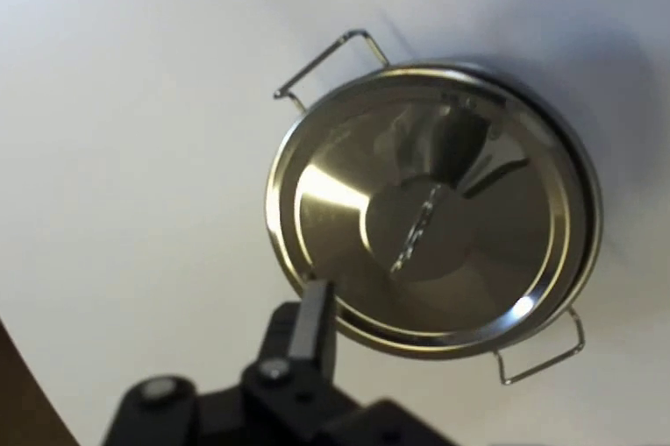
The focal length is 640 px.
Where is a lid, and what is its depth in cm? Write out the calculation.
Position in the image: (431, 192)
Edge pixels: (314, 105), (553, 315)
Size in pixels = sqrt((553 - 314)^2 + (315 - 105)^2) = 318 px
Actual size: about 10.2 cm
Distance = focal length * actual size / size in pixels = 640 * 10.2 / 318 = 20.5 cm
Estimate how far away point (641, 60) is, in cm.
20.7
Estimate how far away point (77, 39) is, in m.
0.24
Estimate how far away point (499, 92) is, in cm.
18.6
